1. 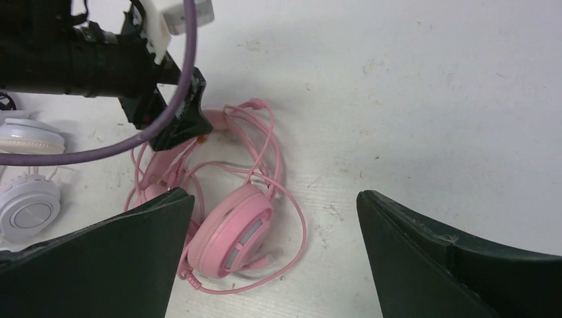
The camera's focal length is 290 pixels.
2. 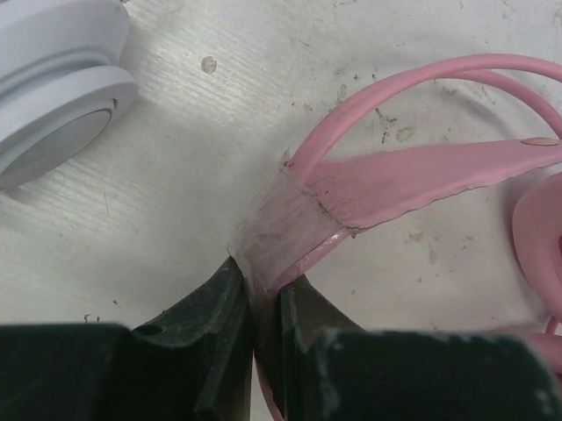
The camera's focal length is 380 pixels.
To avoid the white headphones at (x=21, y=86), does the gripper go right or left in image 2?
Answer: right
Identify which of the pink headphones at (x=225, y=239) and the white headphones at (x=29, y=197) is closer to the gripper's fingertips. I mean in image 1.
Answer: pink headphones
